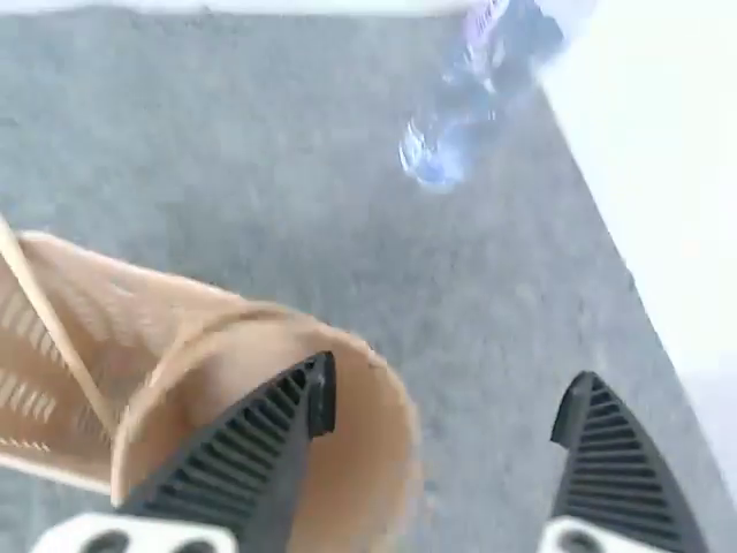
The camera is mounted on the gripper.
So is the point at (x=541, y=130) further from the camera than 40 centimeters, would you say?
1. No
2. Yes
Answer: 2
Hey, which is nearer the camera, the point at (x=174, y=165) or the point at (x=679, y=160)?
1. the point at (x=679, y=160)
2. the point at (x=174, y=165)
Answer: 2
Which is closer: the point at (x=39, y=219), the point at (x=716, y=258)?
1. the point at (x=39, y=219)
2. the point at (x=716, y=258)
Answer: 1
